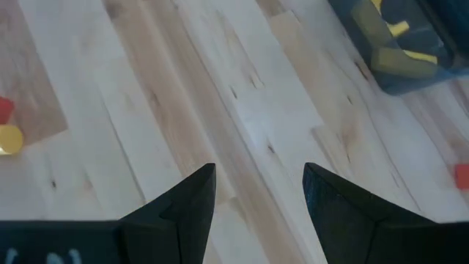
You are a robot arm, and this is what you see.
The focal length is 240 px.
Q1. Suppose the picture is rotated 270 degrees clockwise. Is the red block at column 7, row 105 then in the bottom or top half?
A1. bottom

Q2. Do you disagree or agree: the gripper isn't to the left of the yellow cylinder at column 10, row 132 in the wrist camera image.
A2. agree

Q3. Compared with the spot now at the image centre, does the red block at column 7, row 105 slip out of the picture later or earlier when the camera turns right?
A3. earlier

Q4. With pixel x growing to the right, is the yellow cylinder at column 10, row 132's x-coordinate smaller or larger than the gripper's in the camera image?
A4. smaller

